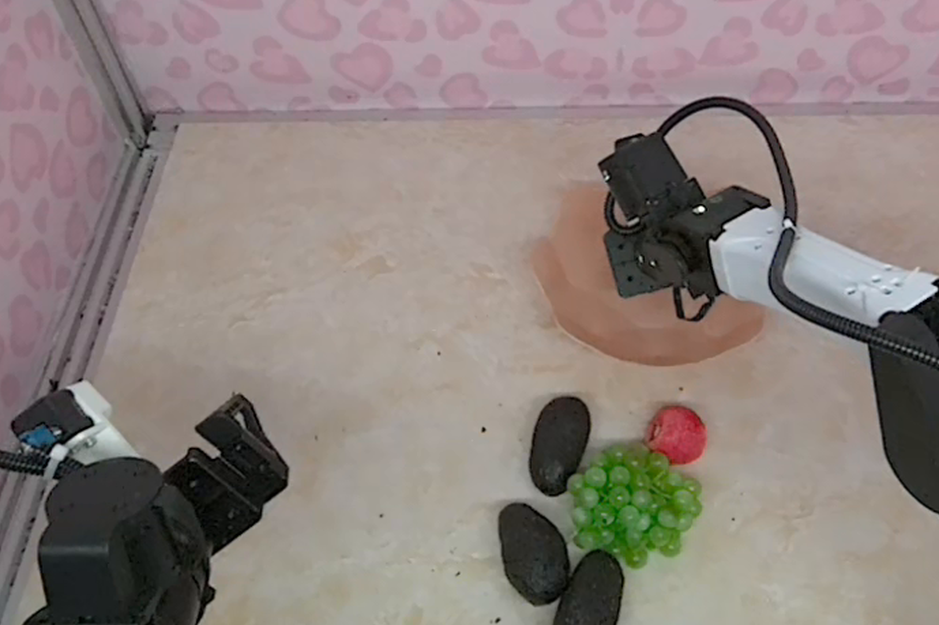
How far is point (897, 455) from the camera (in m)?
0.64
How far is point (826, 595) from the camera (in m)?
0.87
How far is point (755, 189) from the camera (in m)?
1.16
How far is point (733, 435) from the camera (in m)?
0.96
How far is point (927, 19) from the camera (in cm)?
116.8
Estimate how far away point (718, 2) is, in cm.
115.3
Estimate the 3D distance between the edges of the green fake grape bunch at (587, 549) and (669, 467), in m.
0.10
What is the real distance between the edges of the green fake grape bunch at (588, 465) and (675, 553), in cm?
10.4
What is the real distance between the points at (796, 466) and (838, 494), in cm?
4.4
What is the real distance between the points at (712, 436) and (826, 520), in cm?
12.5
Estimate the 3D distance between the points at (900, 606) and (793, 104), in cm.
61.1
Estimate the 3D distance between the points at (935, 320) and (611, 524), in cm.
35.4
